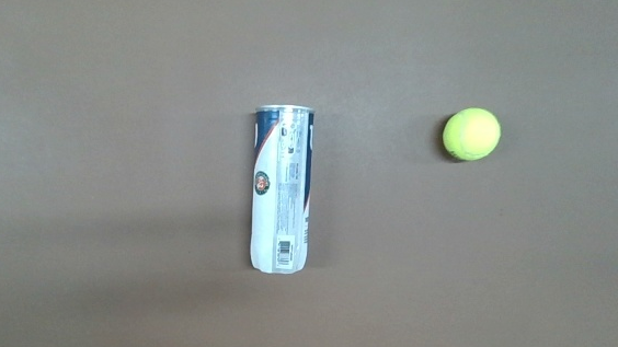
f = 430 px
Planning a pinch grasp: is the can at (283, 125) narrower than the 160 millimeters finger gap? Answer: Yes
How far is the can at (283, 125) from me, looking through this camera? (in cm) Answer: Approximately 51.2 centimeters
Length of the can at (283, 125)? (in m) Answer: Approximately 0.210 meters
